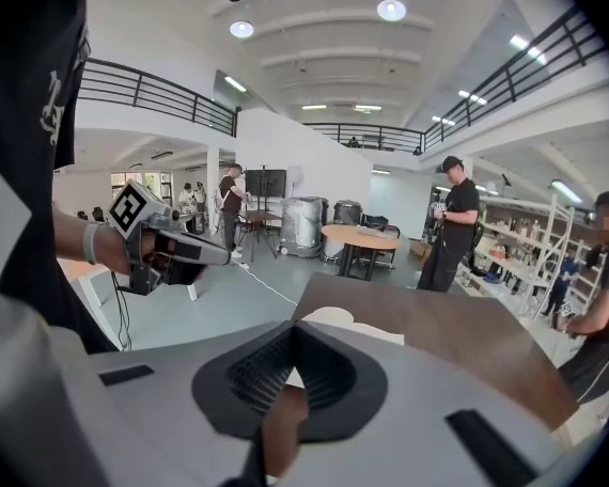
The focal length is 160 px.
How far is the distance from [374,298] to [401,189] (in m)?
6.206

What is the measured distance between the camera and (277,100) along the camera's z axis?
5778 mm

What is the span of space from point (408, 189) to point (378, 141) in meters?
2.114

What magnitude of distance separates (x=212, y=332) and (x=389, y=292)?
1426mm

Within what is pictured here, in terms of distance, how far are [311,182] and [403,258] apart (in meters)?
2.816

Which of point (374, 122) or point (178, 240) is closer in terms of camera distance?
point (178, 240)

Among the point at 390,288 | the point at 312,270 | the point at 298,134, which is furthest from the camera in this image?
the point at 298,134

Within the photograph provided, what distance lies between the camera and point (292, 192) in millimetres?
4054

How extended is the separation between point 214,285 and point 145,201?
79.05 inches

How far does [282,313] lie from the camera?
1570 millimetres

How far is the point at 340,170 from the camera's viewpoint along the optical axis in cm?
368.7

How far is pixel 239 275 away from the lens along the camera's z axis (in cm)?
217.1

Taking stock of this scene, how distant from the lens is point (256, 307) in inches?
63.22

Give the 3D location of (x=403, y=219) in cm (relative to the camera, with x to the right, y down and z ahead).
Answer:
(377.9, -91.4, 566.1)

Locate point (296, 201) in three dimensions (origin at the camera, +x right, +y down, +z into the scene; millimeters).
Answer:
(-131, -717, 2678)

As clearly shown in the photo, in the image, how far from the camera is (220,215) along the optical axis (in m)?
2.460

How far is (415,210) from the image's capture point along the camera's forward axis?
5451 mm

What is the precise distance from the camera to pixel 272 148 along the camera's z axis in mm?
3989

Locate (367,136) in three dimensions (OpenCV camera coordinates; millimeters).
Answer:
(2090, -3508, 4586)

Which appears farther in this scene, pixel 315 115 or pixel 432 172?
pixel 315 115

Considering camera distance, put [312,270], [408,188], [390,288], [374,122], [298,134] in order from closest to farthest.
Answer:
[390,288] → [312,270] → [298,134] → [408,188] → [374,122]

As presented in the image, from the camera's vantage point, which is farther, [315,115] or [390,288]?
[315,115]

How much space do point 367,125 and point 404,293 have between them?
567.4 cm
